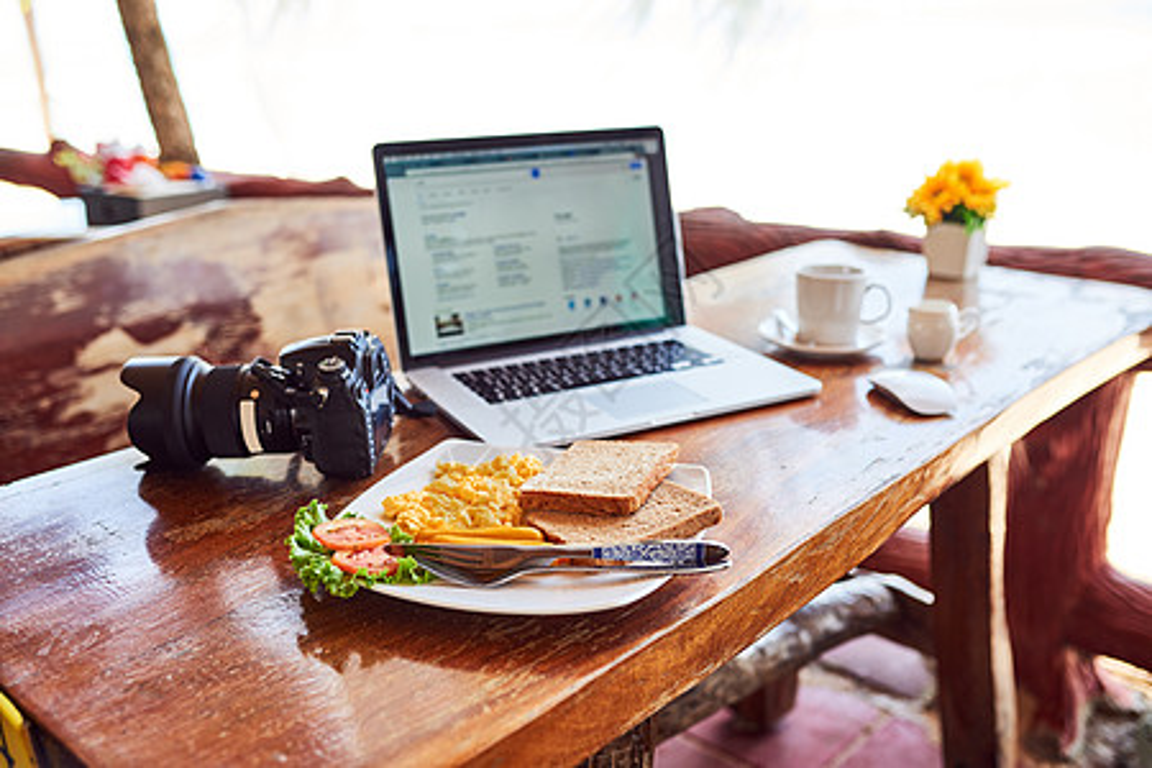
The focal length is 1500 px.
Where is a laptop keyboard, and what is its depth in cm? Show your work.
Pixel: (582, 369)
Endpoints: (464, 385), (715, 357)
Size in the image = √((715 - 464)² + (385 - 357)²) = 253 px
True size ≈ 23.2 cm
Distance = focal length · true size / size in the image = 1500 · 23.2 / 253 = 137.5 cm
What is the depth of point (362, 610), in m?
0.983
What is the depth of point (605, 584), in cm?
97.2
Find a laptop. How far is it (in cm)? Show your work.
Pixel: (554, 288)
Endpoints: (375, 165), (810, 395)
Size in the image = √((810 - 375)² + (395 - 165)²) = 492 px
True size ≈ 46.8 cm
Distance = focal length · true size / size in the image = 1500 · 46.8 / 492 = 142.7 cm
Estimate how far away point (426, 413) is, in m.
1.309
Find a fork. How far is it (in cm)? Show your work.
Pixel: (564, 559)
Endpoints: (392, 551), (728, 556)
Size in the image = √((728 - 392)² + (556 - 551)²) = 336 px
True size ≈ 21.9 cm
Distance = focal length · true size / size in the image = 1500 · 21.9 / 336 = 97.8 cm
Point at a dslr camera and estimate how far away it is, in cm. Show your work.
Pixel: (270, 405)
Endpoints: (129, 413), (405, 400)
Size in the image = √((405 - 129)² + (413 - 400)²) = 276 px
True size ≈ 21.3 cm
Distance = focal length · true size / size in the image = 1500 · 21.3 / 276 = 115.8 cm
